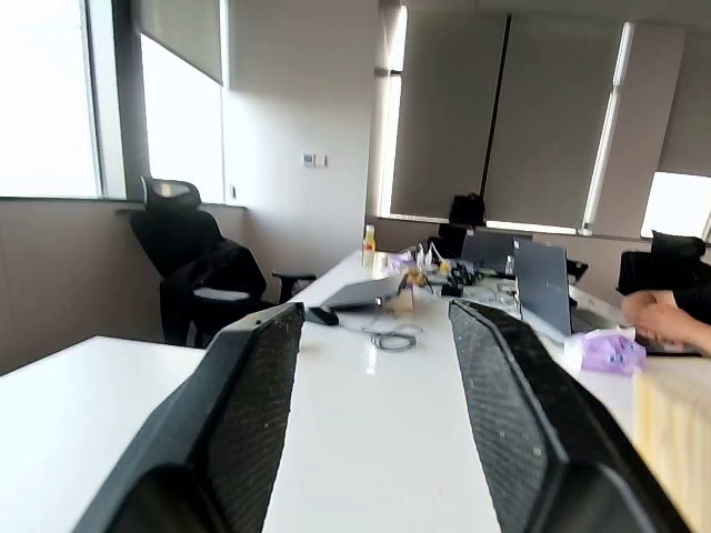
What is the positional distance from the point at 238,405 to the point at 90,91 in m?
1.937

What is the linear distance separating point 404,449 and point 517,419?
1.249ft

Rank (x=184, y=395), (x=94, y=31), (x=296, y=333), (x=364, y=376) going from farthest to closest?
(x=94, y=31), (x=364, y=376), (x=296, y=333), (x=184, y=395)

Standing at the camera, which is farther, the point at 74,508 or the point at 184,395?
the point at 74,508

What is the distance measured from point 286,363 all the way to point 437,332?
2.504ft

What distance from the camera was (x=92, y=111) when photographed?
141.1 cm

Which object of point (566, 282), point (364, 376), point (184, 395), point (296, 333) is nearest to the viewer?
point (184, 395)

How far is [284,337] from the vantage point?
0.088 m

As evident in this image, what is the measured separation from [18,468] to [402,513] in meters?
0.371

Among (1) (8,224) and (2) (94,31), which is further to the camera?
(2) (94,31)

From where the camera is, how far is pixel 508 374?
0.064 meters

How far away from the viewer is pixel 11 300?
957 millimetres

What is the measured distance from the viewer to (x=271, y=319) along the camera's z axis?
0.267 ft

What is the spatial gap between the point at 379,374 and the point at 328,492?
10.29 inches

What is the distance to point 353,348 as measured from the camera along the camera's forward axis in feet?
2.223

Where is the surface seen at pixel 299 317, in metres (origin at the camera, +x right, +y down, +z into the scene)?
(-0.021, 0.009, 0.102)

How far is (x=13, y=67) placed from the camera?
43.15 inches

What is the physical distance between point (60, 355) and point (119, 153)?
130.5 cm

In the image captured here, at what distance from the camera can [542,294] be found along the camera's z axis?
96.0cm

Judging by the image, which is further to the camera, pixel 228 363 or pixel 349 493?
pixel 349 493

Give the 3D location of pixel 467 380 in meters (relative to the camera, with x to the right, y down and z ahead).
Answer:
(0.026, 0.024, 0.088)

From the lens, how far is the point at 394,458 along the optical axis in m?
0.385

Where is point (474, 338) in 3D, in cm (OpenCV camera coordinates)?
(2.5, 1.2, 8.0)
